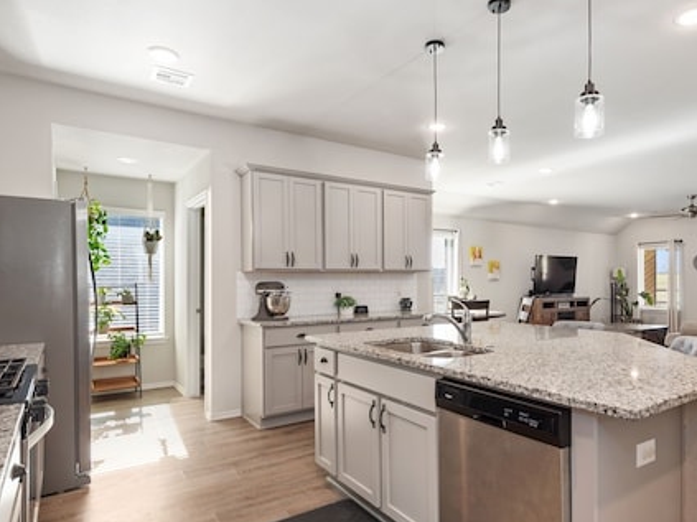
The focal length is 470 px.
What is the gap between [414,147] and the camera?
205 inches

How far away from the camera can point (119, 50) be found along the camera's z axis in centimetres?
332

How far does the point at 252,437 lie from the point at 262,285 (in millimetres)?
1371

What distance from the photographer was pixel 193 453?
364 cm

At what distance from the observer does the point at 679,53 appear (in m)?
2.86

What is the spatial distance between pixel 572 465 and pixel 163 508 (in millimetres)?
2374

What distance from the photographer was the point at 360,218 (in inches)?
196

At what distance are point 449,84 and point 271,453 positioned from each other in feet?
10.0

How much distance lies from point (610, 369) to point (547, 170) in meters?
4.97

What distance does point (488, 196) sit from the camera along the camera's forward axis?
8031 millimetres

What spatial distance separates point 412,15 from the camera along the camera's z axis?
8.79ft

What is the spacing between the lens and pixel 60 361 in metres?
3.16

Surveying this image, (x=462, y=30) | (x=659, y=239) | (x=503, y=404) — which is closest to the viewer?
(x=503, y=404)

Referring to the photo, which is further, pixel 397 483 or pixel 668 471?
pixel 397 483

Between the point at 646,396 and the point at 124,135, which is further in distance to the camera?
the point at 124,135

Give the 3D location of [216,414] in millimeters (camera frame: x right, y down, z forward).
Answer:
(-1155, 1393, 4452)

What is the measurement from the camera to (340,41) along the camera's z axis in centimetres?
305

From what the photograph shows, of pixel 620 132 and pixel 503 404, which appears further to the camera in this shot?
pixel 620 132

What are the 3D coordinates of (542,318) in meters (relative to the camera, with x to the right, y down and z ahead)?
(3.99, 1.18, 9.13)

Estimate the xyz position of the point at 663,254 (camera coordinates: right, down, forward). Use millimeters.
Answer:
(7334, -166, 10062)

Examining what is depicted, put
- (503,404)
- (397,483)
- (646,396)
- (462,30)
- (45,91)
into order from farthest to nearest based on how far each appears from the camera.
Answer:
(45,91)
(462,30)
(397,483)
(503,404)
(646,396)

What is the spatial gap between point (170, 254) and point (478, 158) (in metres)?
3.88

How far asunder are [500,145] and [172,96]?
2.78 metres
